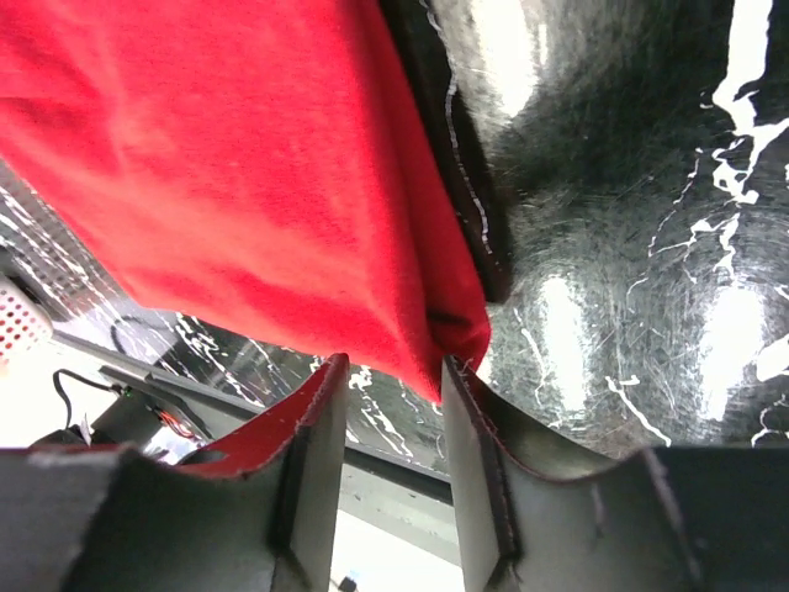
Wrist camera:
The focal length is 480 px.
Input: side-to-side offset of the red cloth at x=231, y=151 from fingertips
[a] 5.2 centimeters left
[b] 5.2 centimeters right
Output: a
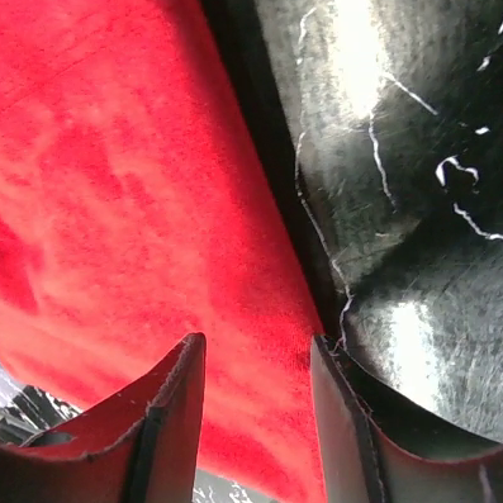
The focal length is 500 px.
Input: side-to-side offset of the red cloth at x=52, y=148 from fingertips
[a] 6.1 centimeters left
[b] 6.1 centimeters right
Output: a
